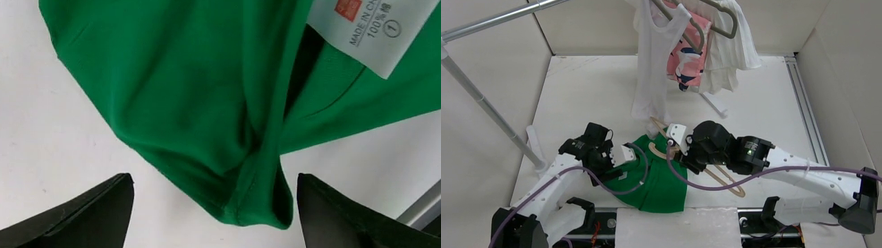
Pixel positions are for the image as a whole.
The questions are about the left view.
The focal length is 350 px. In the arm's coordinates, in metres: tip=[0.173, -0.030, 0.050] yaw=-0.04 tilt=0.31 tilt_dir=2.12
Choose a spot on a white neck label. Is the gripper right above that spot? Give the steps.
White neck label: at (376, 8)
Spot straight below the gripper: (218, 159)
Gap right in the image ≈ 0.050 m
Gap up in the image ≈ 0.074 m
Image right, in the arm's axes = (cos(yaw), sin(yaw)) = (cos(-0.04), sin(-0.04)) = (0.999, -0.040)
Image up, in the arm's axes = (-sin(yaw), cos(yaw)) = (0.040, 0.999)
Move = gap right * image right + gap up * image up = 0.050 * (0.999, -0.040) + 0.074 * (0.040, 0.999) = (0.053, 0.072) m
New position = tip + move = (0.173, -0.030) + (0.053, 0.072) = (0.226, 0.042) m
Length of the move = sqrt(0.053^2 + 0.072^2) = 0.089 m
Lined up (within 0.02 m)? 0.089 >= 0.02, so no
